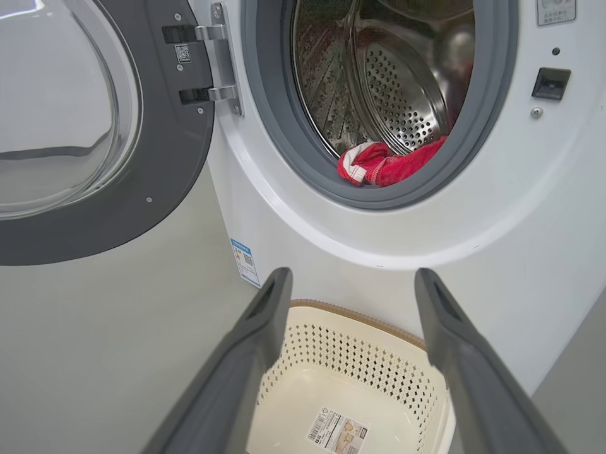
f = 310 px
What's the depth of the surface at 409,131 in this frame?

About 26.1 inches from the camera.

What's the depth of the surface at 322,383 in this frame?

About 20.6 inches from the camera.

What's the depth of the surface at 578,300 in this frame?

About 9.7 inches from the camera.

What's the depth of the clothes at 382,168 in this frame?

About 15.9 inches from the camera.

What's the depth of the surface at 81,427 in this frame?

About 20.2 inches from the camera.

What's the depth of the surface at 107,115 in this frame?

About 17.0 inches from the camera.

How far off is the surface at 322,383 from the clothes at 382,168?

Straight line: 15.0 inches.

